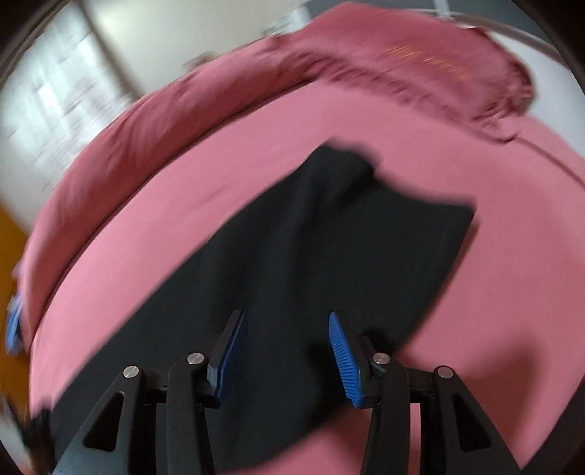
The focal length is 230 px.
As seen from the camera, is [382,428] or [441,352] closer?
[382,428]

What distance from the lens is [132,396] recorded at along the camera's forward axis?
5.0cm

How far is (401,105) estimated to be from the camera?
366mm

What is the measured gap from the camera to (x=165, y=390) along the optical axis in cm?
6.2

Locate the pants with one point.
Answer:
(311, 255)

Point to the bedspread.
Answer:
(512, 292)

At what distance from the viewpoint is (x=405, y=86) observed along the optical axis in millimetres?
338

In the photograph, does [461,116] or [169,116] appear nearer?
[461,116]

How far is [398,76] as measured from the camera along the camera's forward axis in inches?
13.33

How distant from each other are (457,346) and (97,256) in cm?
71.7

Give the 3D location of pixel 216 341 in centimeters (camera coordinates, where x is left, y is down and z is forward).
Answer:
(3.2, 3.8, 9.1)

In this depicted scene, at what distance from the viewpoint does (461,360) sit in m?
0.134

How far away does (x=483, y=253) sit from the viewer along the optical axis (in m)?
0.172

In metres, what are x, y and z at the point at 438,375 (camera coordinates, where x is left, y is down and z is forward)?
(-0.056, 0.046, 0.063)

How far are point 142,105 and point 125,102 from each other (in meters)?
1.718

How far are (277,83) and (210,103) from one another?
7.94 inches

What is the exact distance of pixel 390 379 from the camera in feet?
0.213

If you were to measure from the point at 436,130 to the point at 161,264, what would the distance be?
52.7 cm

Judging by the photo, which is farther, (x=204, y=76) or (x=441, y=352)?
(x=204, y=76)
